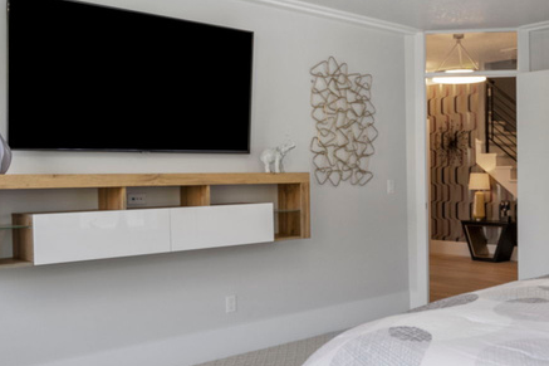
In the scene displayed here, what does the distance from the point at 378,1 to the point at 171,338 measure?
2.57 m

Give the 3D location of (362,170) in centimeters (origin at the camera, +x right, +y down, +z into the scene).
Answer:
(69, -10, 529)

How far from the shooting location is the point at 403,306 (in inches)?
219

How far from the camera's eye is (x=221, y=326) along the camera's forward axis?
458 centimetres

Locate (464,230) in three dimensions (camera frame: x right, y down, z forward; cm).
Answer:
(257, 65, 906)

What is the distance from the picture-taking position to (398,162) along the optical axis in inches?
218

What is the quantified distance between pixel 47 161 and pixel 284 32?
1801 mm

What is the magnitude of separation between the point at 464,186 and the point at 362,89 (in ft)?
14.4

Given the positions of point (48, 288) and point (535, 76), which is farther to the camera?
point (535, 76)

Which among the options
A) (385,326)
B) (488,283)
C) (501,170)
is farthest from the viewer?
(501,170)

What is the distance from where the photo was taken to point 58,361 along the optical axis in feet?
13.0

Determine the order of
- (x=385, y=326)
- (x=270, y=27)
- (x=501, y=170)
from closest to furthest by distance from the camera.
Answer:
(x=385, y=326) < (x=270, y=27) < (x=501, y=170)

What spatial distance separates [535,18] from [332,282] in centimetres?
252

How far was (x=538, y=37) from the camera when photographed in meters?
5.11

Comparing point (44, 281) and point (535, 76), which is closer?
point (44, 281)

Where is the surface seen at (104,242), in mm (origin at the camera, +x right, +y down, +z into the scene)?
(-828, 299, 3758)

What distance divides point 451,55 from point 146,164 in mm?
2865

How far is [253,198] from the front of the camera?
186 inches

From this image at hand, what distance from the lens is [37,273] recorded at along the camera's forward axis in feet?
12.9

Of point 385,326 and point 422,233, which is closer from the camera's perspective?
point 385,326

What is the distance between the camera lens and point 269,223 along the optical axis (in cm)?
441

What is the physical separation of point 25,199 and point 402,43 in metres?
3.12

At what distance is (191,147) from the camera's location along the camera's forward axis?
437 cm
